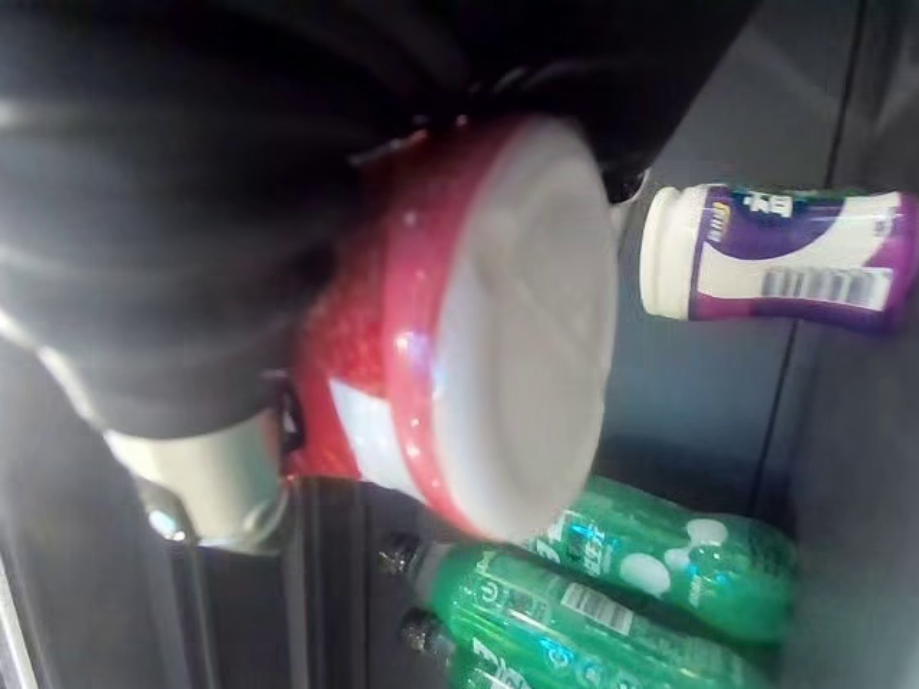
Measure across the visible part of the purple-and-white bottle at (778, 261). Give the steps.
Real size ~ 4.9 cm
Edges: (776, 317), (781, 190)
Size in the image = sqrt((781 - 776)**2 + (317 - 190)**2) = 127 px
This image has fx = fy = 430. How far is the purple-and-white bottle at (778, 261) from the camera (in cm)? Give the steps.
Depth = focal length * real size / size in the image = 430 * 4.9 / 127 = 16.6 cm
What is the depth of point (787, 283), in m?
0.167
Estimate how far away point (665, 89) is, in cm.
7.0
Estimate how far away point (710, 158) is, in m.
0.282
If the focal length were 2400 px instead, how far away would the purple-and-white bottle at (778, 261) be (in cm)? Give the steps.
Depth = focal length * real size / size in the image = 2400 * 4.9 / 127 = 92.6 cm
